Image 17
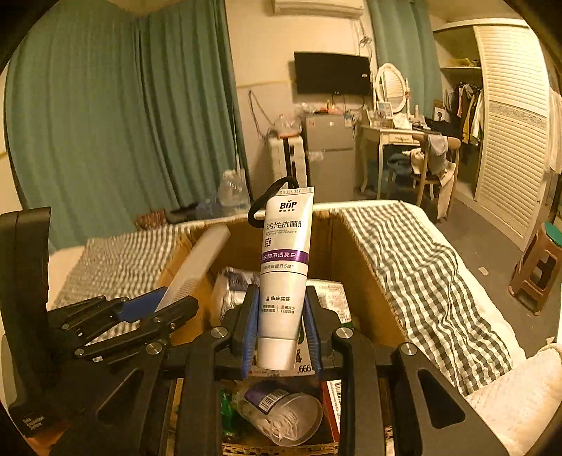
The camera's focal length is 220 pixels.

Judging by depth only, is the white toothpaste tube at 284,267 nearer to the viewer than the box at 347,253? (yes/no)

Yes.

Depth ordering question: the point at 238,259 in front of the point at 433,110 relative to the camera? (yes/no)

Yes.

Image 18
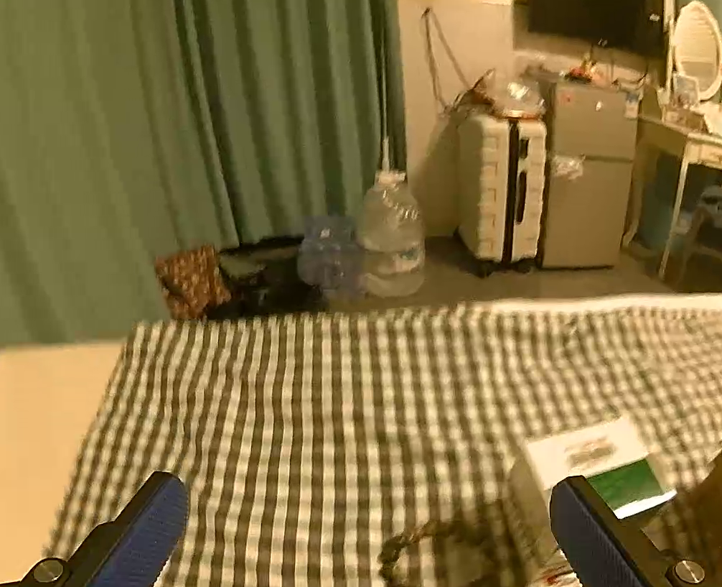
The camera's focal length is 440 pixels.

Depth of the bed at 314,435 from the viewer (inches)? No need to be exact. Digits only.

14

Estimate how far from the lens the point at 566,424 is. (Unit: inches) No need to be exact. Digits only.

14

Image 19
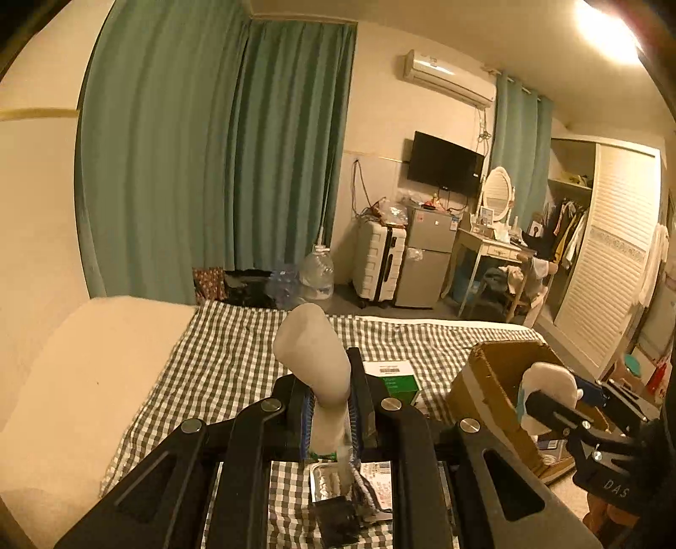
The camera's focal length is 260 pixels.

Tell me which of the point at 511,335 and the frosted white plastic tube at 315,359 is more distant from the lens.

point at 511,335

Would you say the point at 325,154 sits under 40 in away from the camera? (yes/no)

No.

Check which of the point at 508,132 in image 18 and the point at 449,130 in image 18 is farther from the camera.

point at 449,130 in image 18

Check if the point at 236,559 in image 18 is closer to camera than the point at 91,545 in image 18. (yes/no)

No.

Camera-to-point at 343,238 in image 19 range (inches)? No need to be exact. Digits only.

84

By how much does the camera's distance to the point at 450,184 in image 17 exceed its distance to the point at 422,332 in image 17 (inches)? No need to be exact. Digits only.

38

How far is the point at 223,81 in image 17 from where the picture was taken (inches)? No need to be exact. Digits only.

61

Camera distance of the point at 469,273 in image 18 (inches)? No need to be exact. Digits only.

68

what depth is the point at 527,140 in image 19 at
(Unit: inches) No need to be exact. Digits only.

66

